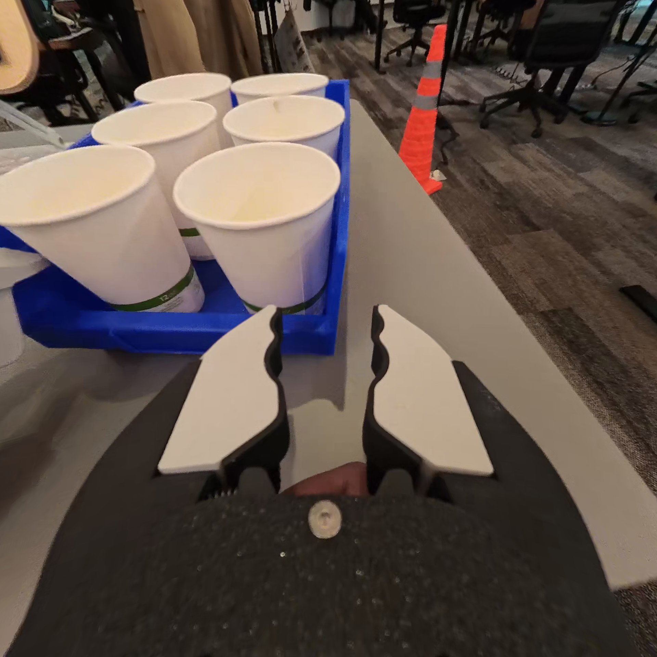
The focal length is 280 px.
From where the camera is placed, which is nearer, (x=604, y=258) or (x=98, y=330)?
(x=98, y=330)

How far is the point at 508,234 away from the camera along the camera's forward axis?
4.717 ft

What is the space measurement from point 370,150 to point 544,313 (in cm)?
110.0

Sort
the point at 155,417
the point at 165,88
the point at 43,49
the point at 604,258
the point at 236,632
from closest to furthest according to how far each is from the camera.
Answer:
the point at 236,632 < the point at 155,417 < the point at 165,88 < the point at 604,258 < the point at 43,49

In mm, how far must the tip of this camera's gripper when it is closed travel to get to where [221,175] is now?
105

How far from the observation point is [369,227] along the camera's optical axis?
1.011 ft

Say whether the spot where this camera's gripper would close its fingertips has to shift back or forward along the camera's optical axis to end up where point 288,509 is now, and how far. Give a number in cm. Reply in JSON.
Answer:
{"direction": "back", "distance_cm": 9.3}

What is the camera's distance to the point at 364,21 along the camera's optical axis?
4494mm

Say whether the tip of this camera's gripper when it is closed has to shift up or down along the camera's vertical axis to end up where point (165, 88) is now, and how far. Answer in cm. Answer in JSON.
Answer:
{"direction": "up", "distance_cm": 21.7}

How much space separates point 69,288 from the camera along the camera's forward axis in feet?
0.667

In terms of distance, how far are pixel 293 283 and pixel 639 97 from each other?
4101mm

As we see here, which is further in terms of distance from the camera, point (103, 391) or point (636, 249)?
point (636, 249)

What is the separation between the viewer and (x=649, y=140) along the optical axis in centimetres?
199.0

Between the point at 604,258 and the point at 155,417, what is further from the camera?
the point at 604,258

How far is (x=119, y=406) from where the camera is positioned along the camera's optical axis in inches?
7.62

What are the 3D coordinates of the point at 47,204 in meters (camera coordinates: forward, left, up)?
(0.155, 0.158, 0.070)

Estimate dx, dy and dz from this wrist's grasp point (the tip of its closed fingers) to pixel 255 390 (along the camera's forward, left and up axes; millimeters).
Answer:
(-63, 21, -28)

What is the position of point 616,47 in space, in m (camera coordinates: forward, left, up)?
(3.280, -3.426, 3.345)

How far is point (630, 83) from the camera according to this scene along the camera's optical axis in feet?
8.763

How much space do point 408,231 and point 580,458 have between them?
0.776 ft

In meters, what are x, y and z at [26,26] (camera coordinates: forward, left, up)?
(0.280, 0.306, 0.307)

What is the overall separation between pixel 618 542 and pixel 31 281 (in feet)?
1.218

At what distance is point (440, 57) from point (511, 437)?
178.9cm

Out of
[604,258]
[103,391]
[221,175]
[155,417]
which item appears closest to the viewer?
[155,417]

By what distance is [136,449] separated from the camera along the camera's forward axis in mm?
64

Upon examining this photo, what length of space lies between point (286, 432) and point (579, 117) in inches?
139.83

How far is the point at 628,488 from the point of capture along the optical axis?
0.153 metres
